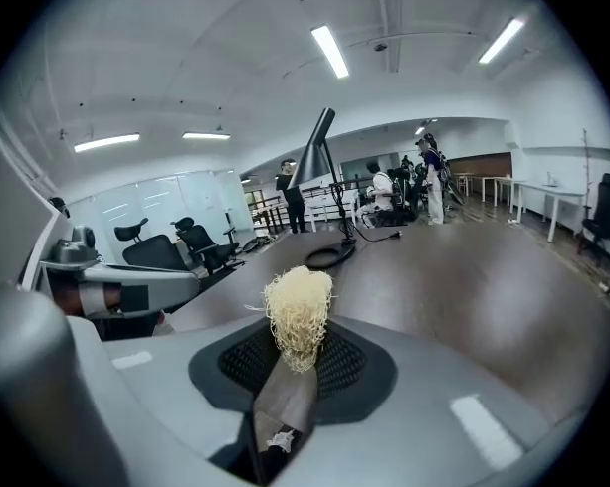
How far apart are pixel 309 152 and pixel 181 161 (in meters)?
4.37

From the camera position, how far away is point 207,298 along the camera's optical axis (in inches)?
16.79

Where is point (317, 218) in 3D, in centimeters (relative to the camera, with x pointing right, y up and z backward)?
(35.7, 69.8, -409.2)

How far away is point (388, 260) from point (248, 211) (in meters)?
5.03

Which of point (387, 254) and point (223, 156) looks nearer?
point (387, 254)

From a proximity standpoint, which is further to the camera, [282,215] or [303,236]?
[282,215]

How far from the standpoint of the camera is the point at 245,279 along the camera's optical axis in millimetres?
512

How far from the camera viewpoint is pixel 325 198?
113.70 inches

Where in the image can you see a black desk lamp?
(315,149)

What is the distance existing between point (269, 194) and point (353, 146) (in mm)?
3069

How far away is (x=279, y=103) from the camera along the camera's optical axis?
2826 mm

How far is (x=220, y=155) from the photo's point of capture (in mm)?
3786

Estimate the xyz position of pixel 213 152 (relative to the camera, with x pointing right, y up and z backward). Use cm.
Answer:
(-267.4, 267.5, -357.0)

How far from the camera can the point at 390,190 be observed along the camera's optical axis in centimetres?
189.5

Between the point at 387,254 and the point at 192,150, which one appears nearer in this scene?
the point at 387,254

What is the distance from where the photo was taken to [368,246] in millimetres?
560

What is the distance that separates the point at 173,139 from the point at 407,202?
5.21 m

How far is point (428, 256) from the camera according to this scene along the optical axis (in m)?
0.40
